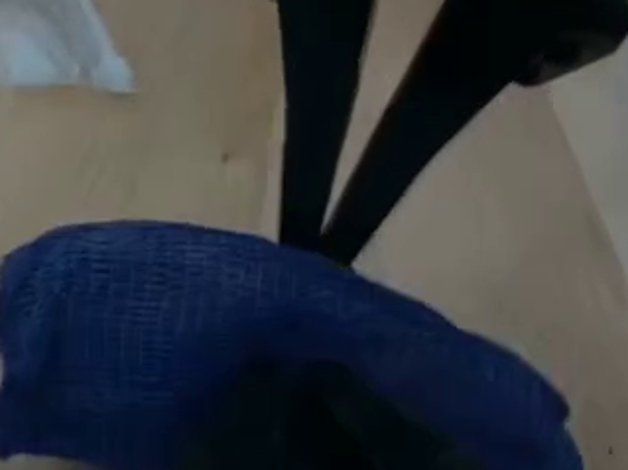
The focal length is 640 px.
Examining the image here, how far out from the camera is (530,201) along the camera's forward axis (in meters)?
0.257

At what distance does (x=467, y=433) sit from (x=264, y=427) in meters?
0.047

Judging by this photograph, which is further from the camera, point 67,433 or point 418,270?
point 418,270

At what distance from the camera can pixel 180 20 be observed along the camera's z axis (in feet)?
0.997

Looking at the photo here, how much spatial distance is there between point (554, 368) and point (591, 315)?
0.032m

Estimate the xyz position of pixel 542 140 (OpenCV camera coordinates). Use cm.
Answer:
(9.8, -4.1, 29.4)

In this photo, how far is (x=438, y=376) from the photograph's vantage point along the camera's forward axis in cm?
10.8

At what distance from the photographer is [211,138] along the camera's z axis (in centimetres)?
23.9

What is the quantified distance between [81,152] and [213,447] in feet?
0.555

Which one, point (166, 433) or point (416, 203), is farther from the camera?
point (416, 203)

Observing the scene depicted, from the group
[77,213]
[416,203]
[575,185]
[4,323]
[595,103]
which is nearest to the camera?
[4,323]

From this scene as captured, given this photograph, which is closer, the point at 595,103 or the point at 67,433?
the point at 67,433

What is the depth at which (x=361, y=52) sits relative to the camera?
4.85 inches

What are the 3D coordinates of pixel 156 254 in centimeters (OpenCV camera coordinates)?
(-2.5, 0.3, 10.0)

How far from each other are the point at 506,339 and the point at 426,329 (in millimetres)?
96

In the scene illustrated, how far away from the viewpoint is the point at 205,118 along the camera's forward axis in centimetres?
24.8

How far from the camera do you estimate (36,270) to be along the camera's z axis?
9.8 cm

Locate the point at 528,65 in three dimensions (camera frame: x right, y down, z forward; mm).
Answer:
(38, -30, 122)

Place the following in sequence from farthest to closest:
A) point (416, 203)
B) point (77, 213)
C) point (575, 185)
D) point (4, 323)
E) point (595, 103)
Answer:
point (595, 103) > point (575, 185) > point (416, 203) > point (77, 213) > point (4, 323)

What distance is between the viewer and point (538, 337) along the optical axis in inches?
7.93

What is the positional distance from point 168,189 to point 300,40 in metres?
0.103

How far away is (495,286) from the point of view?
0.214m

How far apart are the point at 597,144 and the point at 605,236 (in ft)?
0.229
